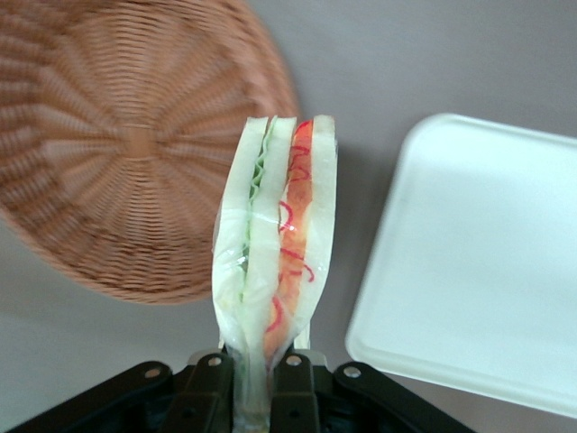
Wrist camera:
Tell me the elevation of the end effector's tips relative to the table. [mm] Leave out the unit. 186
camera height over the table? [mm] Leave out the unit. 318
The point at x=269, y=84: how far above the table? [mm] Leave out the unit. 59
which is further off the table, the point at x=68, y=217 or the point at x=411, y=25 point at x=68, y=217
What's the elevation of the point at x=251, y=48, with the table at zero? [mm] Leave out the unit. 58
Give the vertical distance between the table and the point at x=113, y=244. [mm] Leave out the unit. 18
